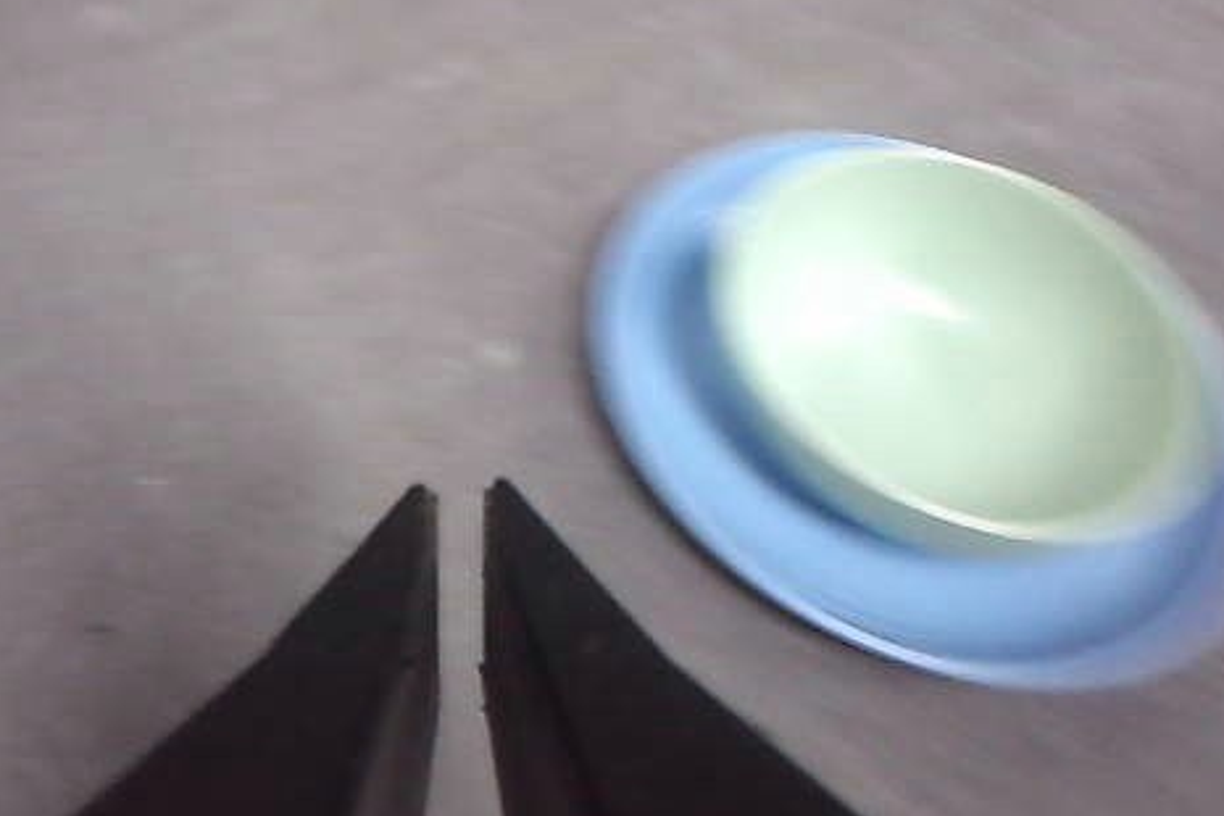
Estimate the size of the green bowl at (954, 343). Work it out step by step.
Physical size ≈ 14.1 cm
Opposite edges: (732, 365), (1189, 328)
Apparent size = √((1189 − 732)² + (365 − 328)²) = 458 px
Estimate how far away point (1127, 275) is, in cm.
39.0
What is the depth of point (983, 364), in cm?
40.2
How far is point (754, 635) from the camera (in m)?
0.35
